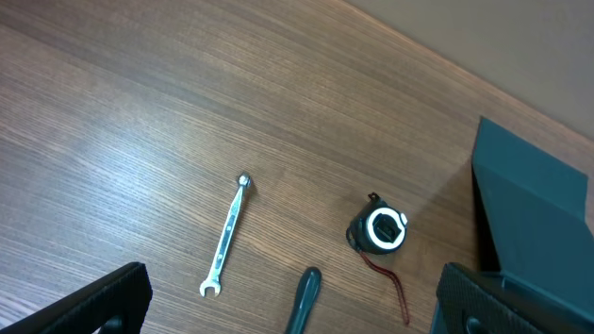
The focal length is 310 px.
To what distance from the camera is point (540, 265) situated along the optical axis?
0.327 meters

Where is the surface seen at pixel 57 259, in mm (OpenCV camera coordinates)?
(-223, 86, 280)

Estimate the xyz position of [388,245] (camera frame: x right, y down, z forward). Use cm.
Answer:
(9.8, 8.4, 32.4)

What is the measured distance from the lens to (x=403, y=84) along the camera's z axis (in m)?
0.438

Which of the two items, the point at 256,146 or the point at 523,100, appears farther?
the point at 523,100

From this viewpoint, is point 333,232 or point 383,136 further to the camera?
point 383,136

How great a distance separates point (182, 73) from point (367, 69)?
246 mm

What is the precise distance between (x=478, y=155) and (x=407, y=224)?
16.0cm

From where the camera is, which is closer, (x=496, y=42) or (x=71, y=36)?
(x=71, y=36)

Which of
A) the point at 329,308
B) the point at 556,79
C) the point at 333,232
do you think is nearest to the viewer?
the point at 329,308

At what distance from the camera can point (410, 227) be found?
0.377m

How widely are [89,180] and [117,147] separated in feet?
0.140

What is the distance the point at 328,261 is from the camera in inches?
13.40

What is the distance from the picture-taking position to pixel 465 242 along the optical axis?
1.276ft

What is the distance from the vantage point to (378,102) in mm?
419

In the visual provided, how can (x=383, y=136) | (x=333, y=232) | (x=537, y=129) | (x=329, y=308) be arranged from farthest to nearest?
(x=537, y=129)
(x=383, y=136)
(x=333, y=232)
(x=329, y=308)

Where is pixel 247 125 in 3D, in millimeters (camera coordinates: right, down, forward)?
(-59, -50, 364)

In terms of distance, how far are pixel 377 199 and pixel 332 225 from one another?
0.206ft

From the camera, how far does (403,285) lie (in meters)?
0.353

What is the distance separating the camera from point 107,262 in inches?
11.39

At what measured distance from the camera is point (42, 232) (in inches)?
11.19

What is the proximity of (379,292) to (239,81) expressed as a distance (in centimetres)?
29.9

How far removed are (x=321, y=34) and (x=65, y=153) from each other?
0.341 meters
